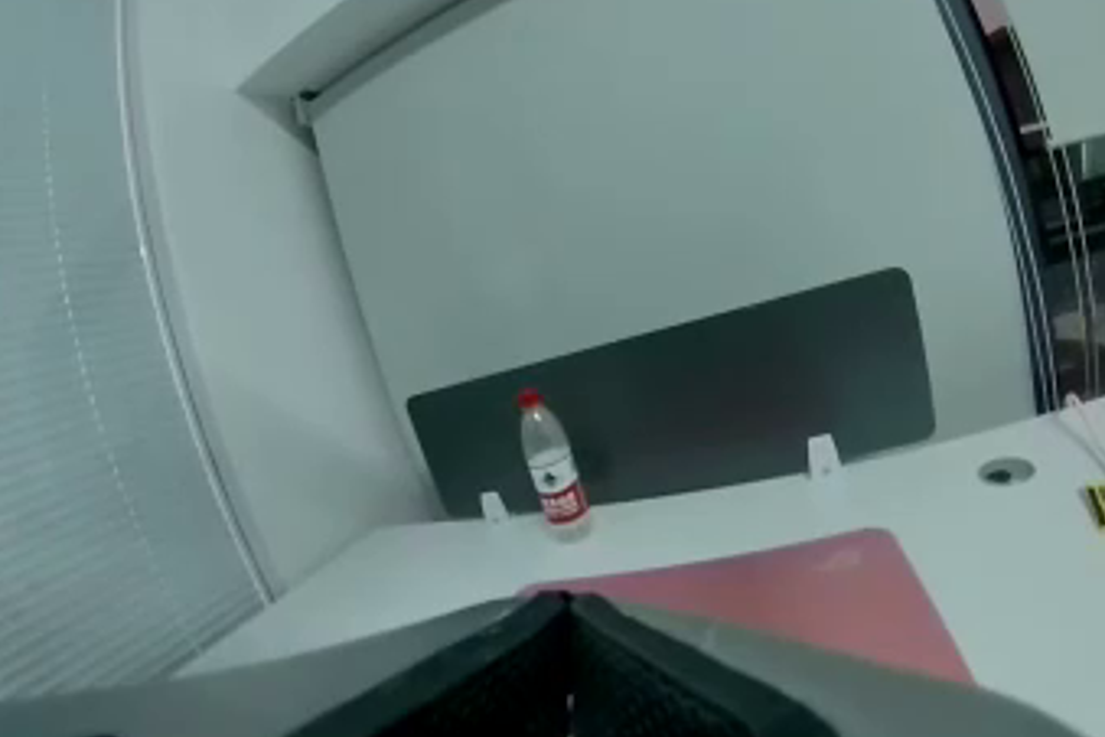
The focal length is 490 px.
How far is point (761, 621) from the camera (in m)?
0.404
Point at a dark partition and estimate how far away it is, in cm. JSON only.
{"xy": [695, 389], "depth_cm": 68.2}
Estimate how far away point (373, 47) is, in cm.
97.7
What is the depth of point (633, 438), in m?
0.730
